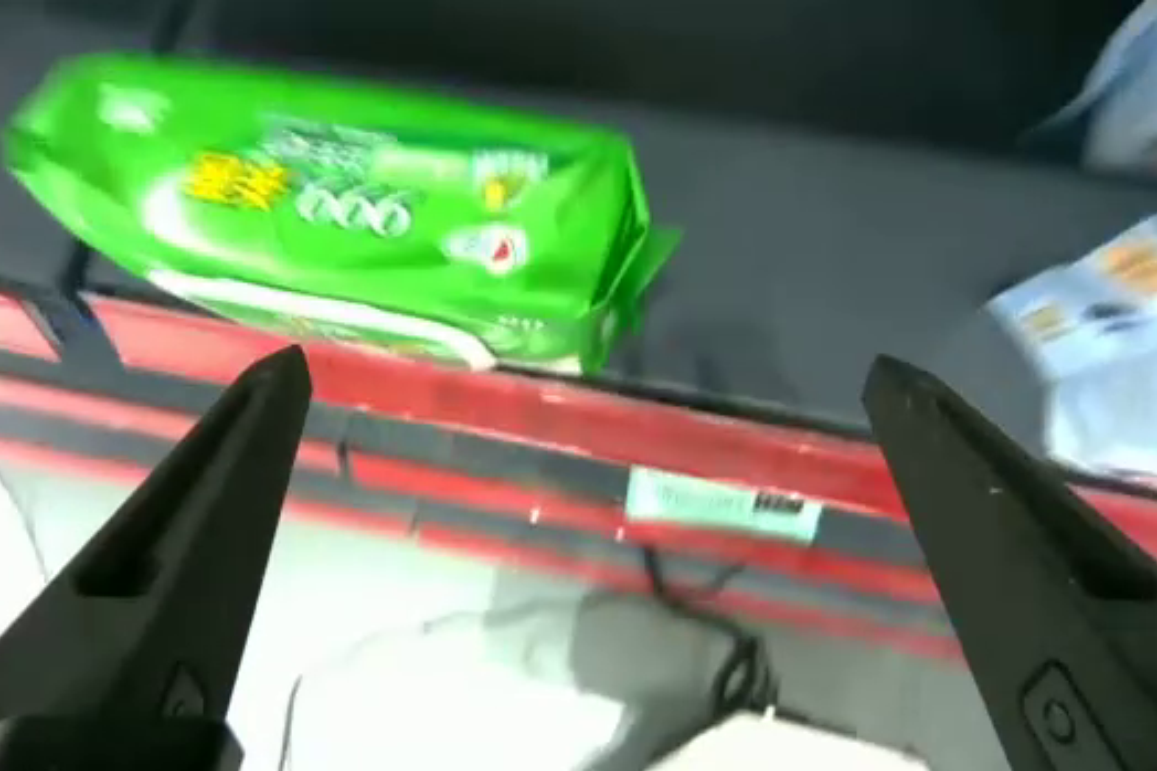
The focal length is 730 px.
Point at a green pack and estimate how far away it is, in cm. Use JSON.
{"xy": [374, 217], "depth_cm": 22.1}
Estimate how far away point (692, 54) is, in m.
0.34
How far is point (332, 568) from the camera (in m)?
1.25
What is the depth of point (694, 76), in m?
0.34
